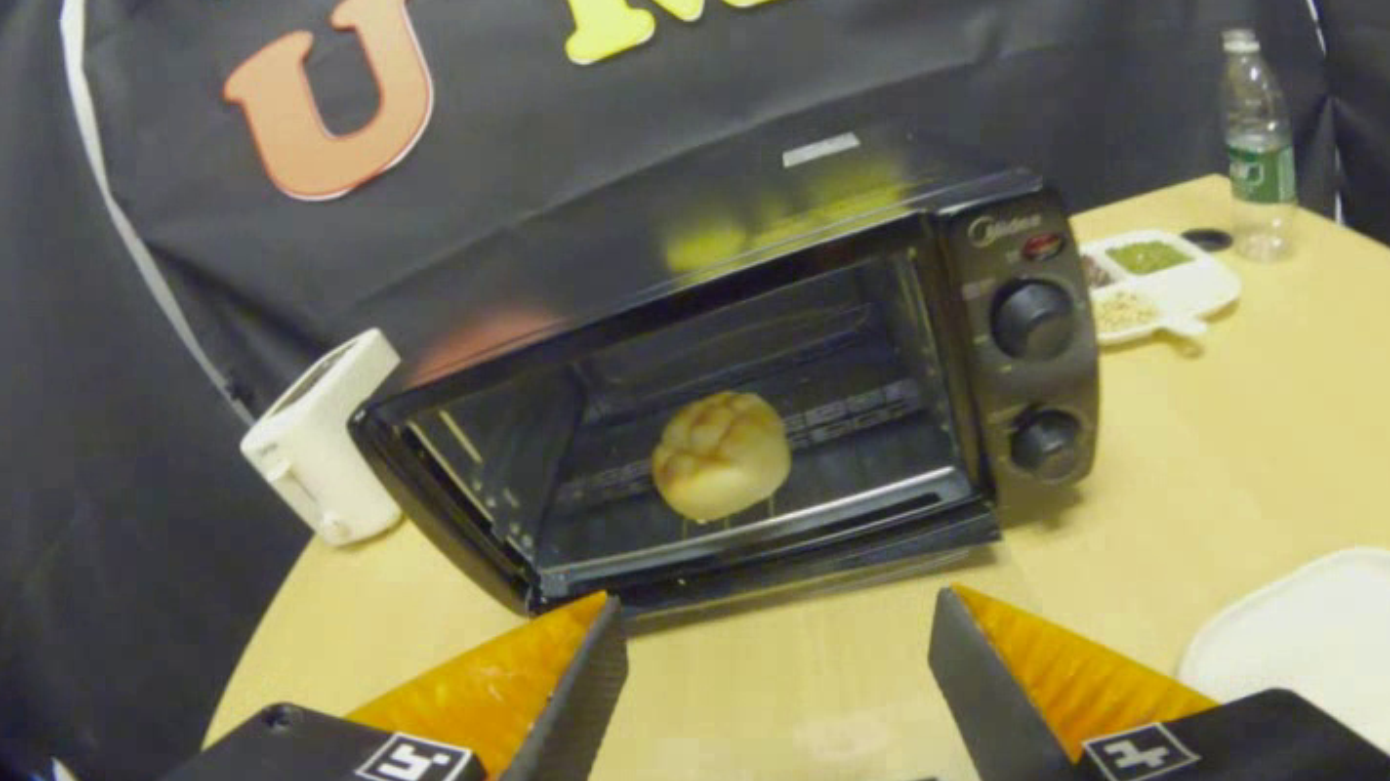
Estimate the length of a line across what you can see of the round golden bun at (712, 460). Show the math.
Physical span ≈ 8.5 cm
Edges: (657, 485), (783, 428)
Apparent span = √((783 − 657)² + (485 − 428)²) = 138 px
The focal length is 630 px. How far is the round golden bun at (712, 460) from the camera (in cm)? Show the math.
Depth = focal length × physical span ÷ apparent span = 630 × 8.5 ÷ 138 = 38.8 cm
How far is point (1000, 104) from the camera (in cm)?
69.0
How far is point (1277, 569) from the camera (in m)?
0.211
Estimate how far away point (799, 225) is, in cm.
25.8
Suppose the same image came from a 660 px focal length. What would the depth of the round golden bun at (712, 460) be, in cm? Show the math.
Depth = focal length × physical span ÷ apparent span = 660 × 8.5 ÷ 138 = 40.7 cm
